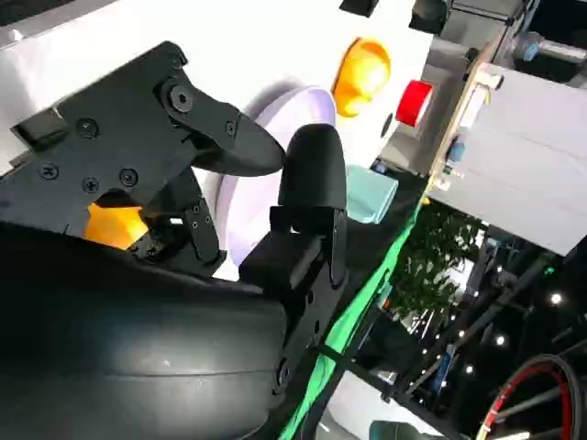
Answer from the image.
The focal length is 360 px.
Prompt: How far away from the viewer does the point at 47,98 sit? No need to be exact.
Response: Estimated at 0.15 m.

